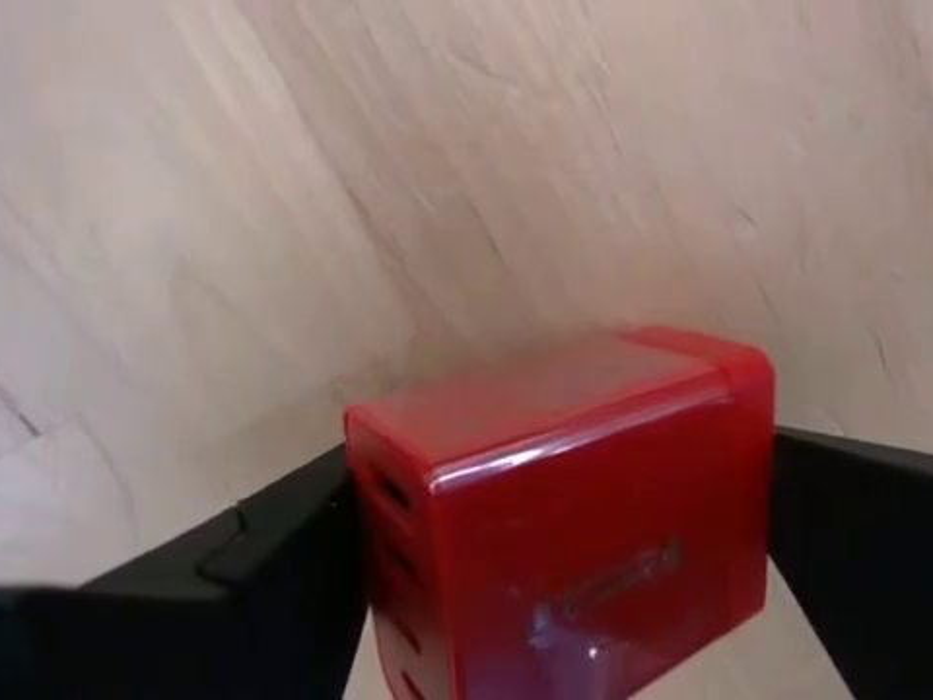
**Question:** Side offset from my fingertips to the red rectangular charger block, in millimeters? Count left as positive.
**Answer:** 5

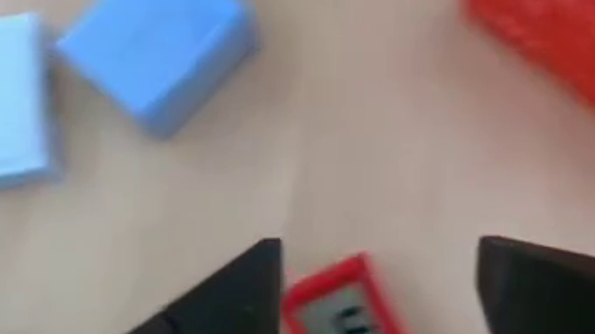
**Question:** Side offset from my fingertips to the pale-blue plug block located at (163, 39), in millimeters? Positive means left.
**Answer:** 69

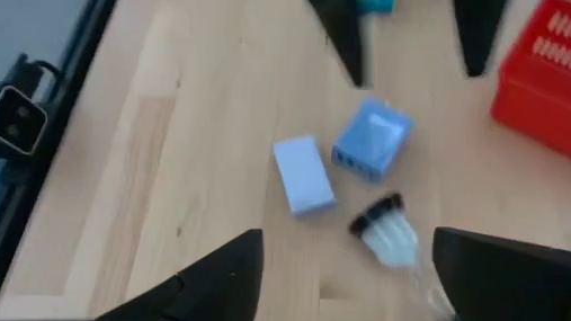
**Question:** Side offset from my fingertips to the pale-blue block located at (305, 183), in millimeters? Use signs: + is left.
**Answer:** 21

